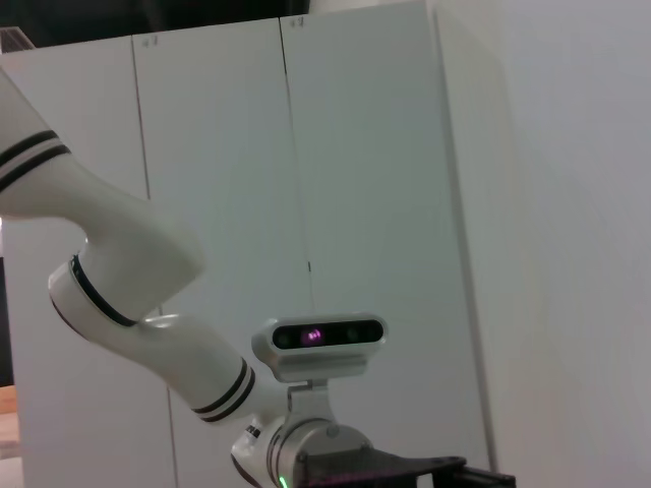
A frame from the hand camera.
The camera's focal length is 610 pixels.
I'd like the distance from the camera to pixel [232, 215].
approx. 1185 millimeters
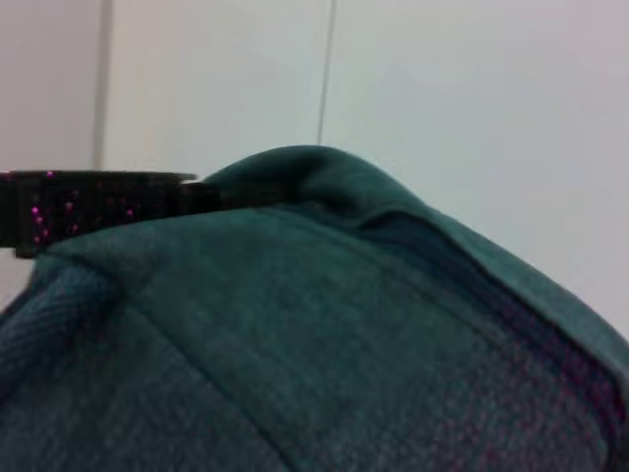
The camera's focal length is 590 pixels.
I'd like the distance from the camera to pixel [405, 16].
approx. 449 millimeters
